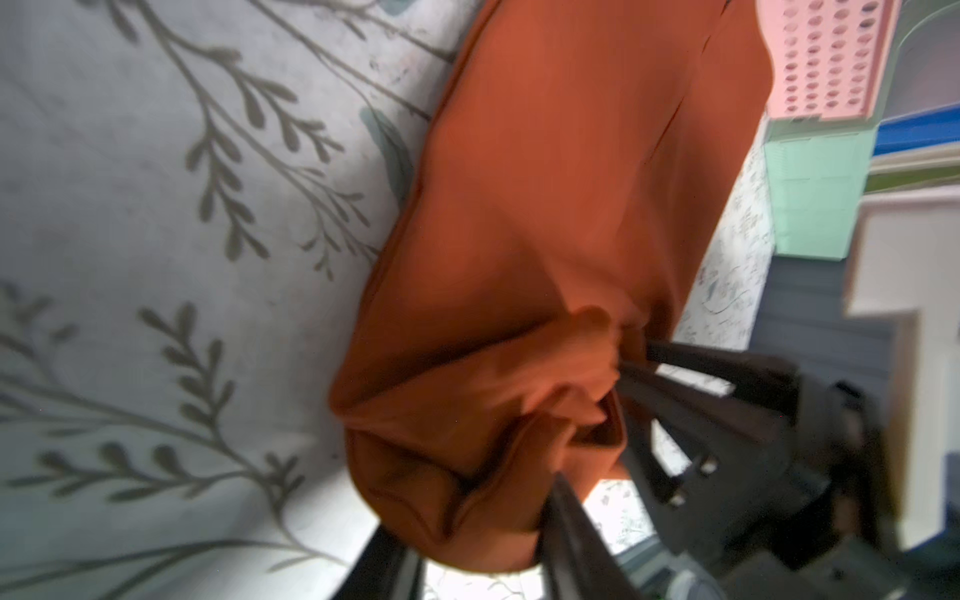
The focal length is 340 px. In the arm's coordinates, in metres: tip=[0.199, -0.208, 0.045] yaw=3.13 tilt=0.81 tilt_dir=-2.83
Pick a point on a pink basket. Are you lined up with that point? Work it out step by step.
Pink basket: pixel (828, 38)
Where the gripper would land, going straight down: (479, 489)
Error right in the image ≈ 0.383 m
Error up in the image ≈ 0.206 m
Image right, in the arm's axes = (cos(yaw), sin(yaw)) = (cos(3.13), sin(3.13)) = (-1.000, 0.012)
Image up, in the arm's axes = (-sin(yaw), cos(yaw)) = (-0.012, -1.000)
Move = error right * image right + error up * image up = 0.383 * (-1.000, 0.012) + 0.206 * (-0.012, -1.000) = (-0.385, -0.201) m
New position = tip + move = (0.199, -0.208) + (-0.385, -0.201) = (-0.186, -0.409) m
Distance to move = sqrt((-0.385)^2 + (-0.201)^2) = 0.434 m
Lined up (within 0.02 m)? 0.434 >= 0.02, so no
